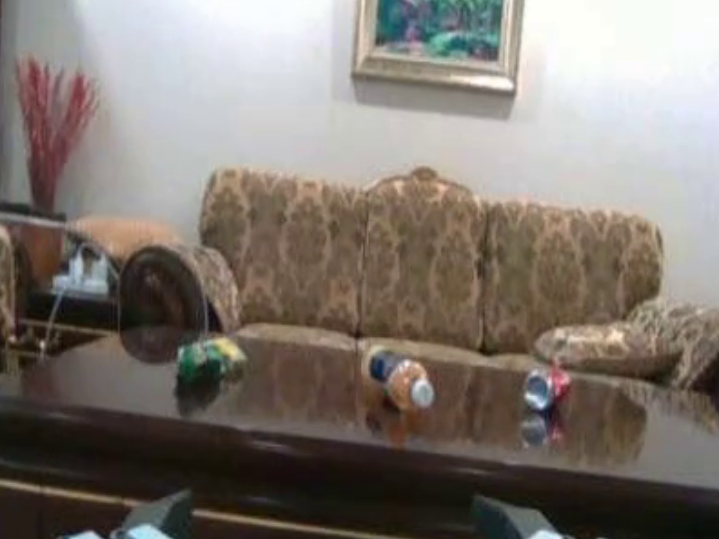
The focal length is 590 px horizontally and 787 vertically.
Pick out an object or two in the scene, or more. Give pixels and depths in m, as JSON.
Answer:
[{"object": "wrapper", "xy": [209, 358], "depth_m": 1.028}]

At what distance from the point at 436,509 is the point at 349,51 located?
237.0 cm

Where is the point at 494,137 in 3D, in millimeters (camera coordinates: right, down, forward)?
(645, -483, 2972)

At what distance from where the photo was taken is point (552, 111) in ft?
9.78

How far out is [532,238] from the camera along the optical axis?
2655 mm

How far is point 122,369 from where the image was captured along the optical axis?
103.6 cm

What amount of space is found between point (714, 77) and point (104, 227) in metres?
2.88

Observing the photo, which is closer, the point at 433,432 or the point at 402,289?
the point at 433,432

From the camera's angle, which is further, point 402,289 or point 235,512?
point 402,289

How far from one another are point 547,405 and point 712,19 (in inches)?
99.41

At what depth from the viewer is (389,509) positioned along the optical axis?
32.33 inches

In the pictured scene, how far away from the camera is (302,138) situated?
9.612ft

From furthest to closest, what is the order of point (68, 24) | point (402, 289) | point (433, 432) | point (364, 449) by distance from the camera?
1. point (68, 24)
2. point (402, 289)
3. point (433, 432)
4. point (364, 449)

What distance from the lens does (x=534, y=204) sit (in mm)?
2723

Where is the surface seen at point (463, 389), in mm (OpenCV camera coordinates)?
(203, 179, 1187)

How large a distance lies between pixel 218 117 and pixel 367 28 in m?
0.80

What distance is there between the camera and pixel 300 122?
9.606 ft

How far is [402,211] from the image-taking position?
2.68 meters
